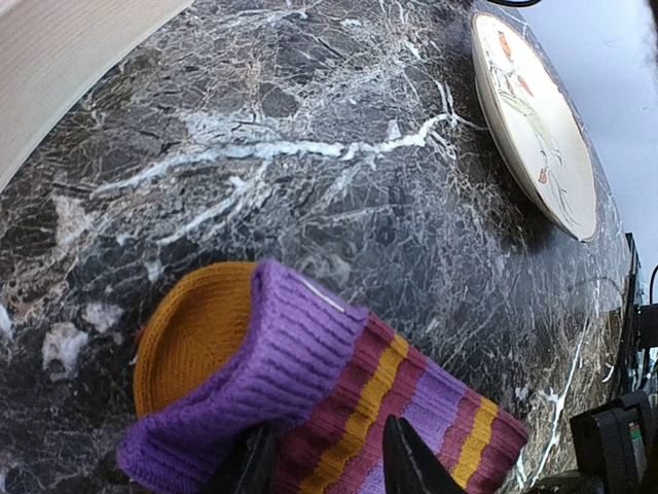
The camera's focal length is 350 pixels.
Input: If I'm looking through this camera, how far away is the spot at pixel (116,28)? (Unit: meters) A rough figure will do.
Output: 0.08 m
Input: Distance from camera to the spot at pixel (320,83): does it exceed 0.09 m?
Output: Yes
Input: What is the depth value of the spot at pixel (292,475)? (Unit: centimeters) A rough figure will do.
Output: 9 cm
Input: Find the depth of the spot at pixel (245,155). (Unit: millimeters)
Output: 116 mm
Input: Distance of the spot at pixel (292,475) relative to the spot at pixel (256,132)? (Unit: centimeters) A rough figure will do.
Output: 11 cm
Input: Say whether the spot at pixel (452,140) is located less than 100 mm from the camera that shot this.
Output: No
